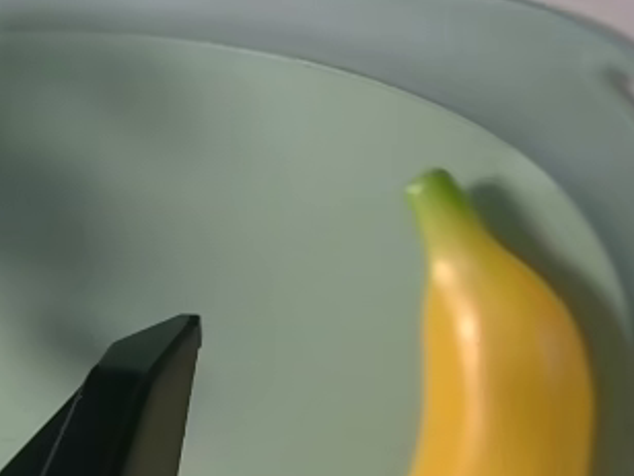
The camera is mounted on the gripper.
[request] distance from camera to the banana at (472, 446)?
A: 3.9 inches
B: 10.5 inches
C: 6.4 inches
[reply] C
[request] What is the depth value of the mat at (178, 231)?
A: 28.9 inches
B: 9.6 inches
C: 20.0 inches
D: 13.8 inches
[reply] B
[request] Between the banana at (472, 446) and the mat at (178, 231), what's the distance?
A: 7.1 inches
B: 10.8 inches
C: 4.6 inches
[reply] C
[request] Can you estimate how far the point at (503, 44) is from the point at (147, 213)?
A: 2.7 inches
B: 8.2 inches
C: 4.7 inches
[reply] C
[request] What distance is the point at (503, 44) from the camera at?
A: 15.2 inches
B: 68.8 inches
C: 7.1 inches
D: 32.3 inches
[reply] C
